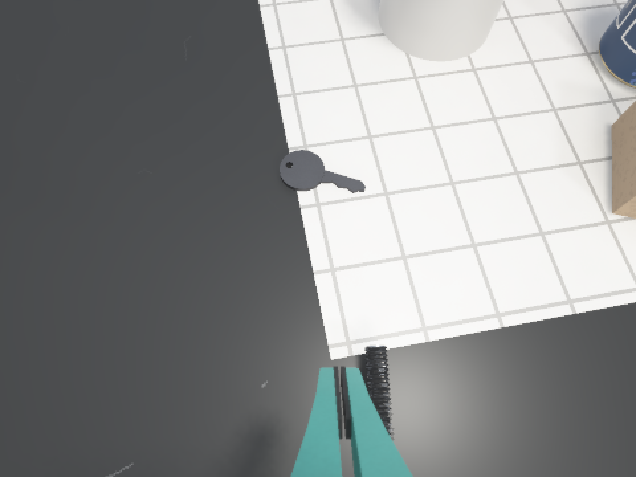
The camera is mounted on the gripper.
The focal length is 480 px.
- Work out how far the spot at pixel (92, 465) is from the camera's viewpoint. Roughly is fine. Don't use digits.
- One hundred ninety-eight millimetres
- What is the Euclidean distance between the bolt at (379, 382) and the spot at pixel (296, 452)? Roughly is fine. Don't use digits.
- Forty-six millimetres
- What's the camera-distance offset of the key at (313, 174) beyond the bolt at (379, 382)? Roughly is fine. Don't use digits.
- Fifty-three millimetres
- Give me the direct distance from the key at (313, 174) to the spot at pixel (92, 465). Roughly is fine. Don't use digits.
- One hundred sixty-six millimetres
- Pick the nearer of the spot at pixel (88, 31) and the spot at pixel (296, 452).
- The spot at pixel (296, 452)
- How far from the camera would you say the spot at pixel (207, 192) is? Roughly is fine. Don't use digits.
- Two hundred fifty millimetres
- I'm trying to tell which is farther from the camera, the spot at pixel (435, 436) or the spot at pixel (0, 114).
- The spot at pixel (0, 114)
